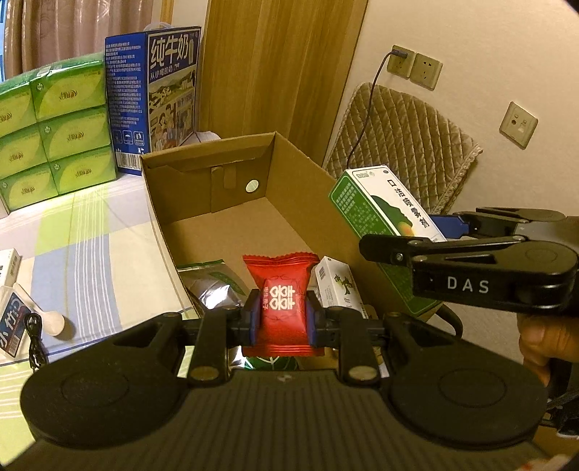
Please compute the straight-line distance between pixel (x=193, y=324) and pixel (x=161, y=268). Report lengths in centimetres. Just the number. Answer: 27.6
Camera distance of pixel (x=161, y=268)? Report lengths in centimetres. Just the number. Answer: 33.6
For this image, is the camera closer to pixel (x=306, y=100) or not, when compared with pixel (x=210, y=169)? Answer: No.
